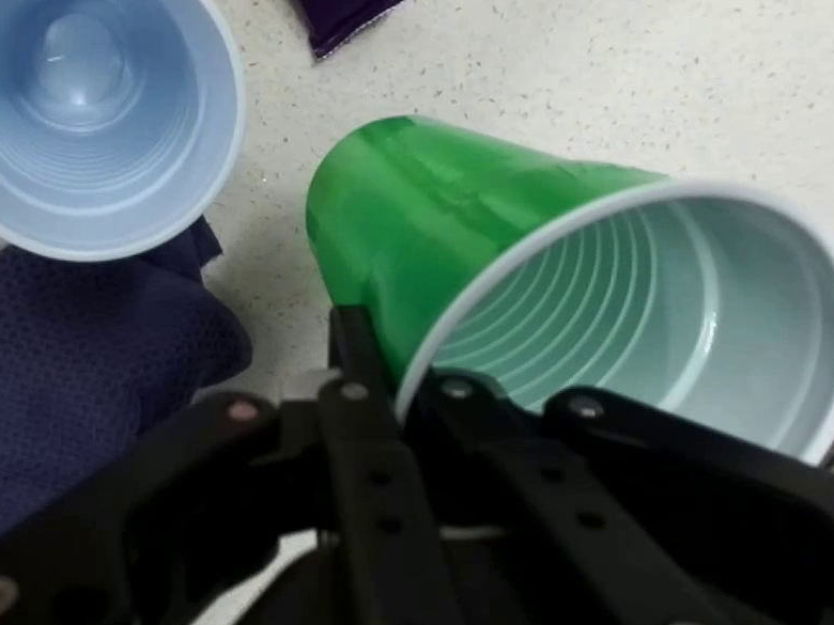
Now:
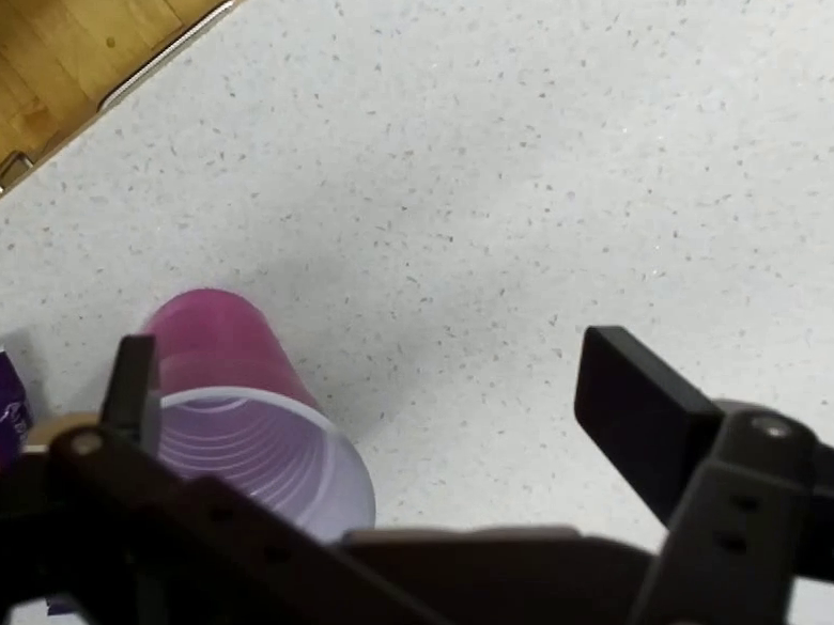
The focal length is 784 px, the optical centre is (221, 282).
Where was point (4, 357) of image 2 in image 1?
out of view
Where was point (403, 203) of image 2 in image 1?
out of view
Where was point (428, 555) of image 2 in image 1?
on the gripper
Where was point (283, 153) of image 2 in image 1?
out of view
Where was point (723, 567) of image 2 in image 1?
on the gripper
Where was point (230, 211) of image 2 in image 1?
out of view
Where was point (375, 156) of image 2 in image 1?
out of view
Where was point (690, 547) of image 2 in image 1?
on the gripper
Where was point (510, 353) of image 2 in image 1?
out of view
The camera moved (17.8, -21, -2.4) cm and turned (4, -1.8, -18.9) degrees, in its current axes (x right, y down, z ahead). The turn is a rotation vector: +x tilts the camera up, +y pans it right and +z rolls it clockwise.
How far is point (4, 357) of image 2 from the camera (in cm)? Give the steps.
Match in image 1: out of view, so can't triangulate
Estimated depth: about 33.2 cm
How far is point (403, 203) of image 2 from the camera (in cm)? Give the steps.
Match in image 1: out of view, so can't triangulate
Estimated depth: about 32.6 cm
